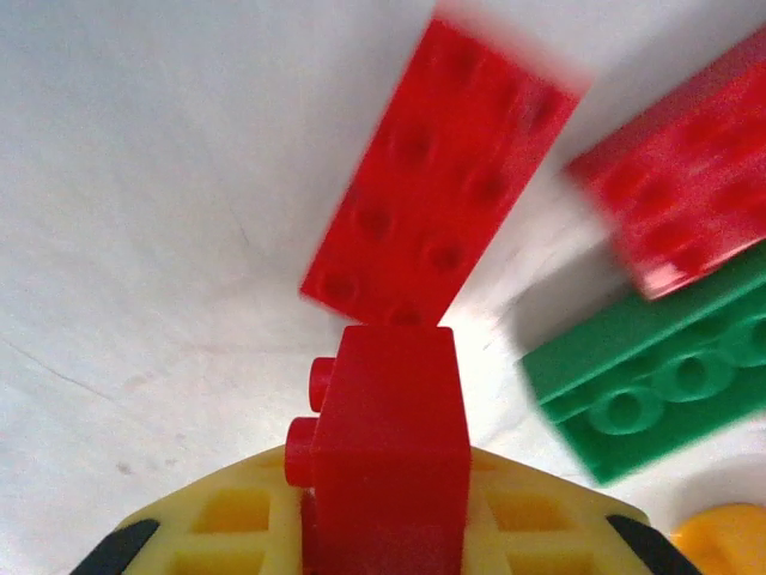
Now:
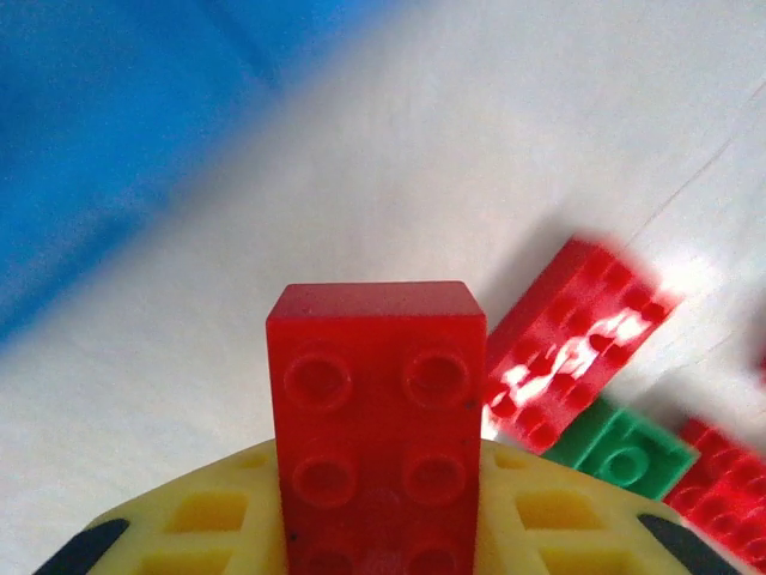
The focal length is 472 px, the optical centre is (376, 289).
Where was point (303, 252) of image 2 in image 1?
out of view
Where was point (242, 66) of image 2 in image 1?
out of view
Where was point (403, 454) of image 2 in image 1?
moved
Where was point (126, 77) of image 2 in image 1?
out of view
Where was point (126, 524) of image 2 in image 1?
on the gripper
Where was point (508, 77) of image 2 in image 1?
out of view
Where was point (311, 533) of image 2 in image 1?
on the gripper
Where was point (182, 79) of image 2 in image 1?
out of view
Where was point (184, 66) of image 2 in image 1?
out of view
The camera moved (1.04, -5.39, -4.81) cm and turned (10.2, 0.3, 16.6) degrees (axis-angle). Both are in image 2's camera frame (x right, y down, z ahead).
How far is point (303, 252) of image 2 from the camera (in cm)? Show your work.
Match in image 1: out of view, so can't triangulate
Estimated depth ≈ 15.0 cm
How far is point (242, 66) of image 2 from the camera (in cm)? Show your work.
Match in image 1: out of view, so can't triangulate
Estimated depth ≈ 13.7 cm
